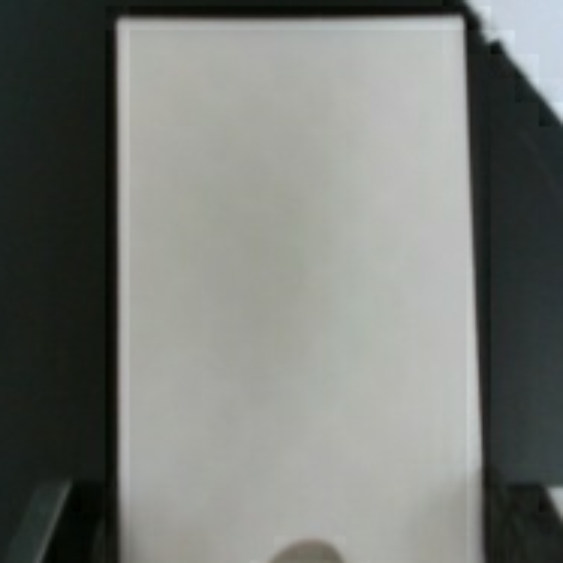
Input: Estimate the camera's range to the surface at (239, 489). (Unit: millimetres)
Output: 104
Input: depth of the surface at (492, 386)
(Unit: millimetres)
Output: 115
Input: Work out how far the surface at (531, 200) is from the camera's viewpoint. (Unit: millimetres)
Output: 118
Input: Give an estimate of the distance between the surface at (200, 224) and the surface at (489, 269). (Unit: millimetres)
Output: 70
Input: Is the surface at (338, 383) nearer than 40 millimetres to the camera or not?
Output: no
